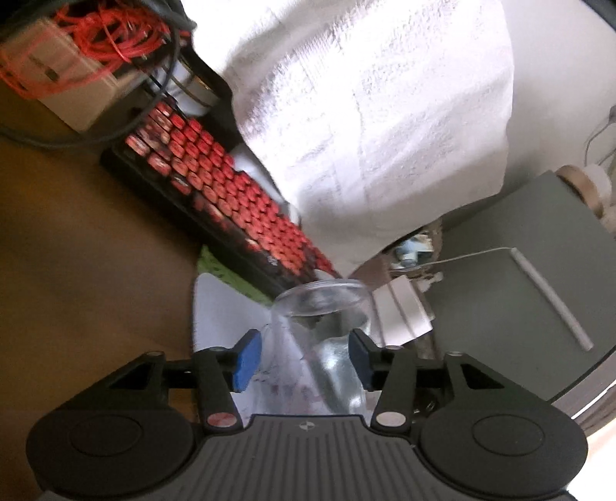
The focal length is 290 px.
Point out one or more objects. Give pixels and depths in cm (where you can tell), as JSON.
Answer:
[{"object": "cup", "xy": [323, 320]}, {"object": "printed mat", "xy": [227, 308], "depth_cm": 21.5}]

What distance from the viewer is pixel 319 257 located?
1.368 feet

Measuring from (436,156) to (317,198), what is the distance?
197 millimetres

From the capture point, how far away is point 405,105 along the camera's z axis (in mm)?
306

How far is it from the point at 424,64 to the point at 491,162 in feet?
0.877

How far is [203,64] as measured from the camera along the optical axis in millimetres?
258

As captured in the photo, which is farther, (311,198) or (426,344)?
(426,344)

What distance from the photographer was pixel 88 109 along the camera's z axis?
129 millimetres

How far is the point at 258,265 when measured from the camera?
0.255 metres

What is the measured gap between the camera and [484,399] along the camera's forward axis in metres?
0.060

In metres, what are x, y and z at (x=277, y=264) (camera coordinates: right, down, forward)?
(-0.029, -0.003, 0.281)

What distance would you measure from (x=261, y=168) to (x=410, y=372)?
0.318m

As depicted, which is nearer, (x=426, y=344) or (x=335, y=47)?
(x=335, y=47)

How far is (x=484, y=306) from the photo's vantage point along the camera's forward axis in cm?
52.2

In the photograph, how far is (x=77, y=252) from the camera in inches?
4.56

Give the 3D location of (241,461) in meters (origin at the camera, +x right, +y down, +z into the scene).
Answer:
(-0.013, 0.038, 0.046)

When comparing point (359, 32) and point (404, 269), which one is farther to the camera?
point (404, 269)

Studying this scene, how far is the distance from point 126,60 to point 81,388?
192 millimetres
